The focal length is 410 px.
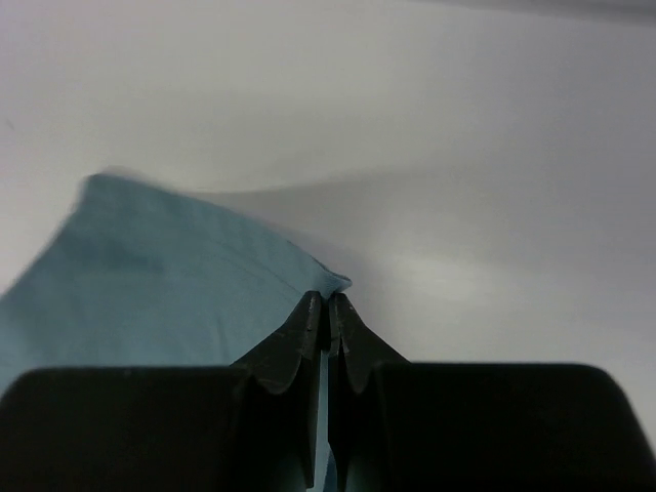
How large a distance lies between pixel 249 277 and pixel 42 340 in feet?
0.445

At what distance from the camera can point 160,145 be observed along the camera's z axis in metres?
0.226

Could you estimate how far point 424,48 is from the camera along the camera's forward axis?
21.7 centimetres

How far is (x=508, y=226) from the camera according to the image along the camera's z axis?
0.221 metres

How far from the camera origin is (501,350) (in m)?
0.226

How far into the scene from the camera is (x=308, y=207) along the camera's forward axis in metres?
0.225

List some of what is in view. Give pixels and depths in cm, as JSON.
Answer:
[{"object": "shirt", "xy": [153, 278], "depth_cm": 24.3}]

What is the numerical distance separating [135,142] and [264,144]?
0.074 meters

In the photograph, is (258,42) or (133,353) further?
(133,353)

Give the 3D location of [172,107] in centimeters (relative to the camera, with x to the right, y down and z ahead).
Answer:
(-8.5, -7.7, 22.5)

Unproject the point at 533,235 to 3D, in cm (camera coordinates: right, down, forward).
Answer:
(11.5, -0.5, 22.1)

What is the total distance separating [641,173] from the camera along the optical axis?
21.7cm

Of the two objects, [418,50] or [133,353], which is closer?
[418,50]

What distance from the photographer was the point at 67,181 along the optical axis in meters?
0.230

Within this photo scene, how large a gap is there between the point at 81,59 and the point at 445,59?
203mm

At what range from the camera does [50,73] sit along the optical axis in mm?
226
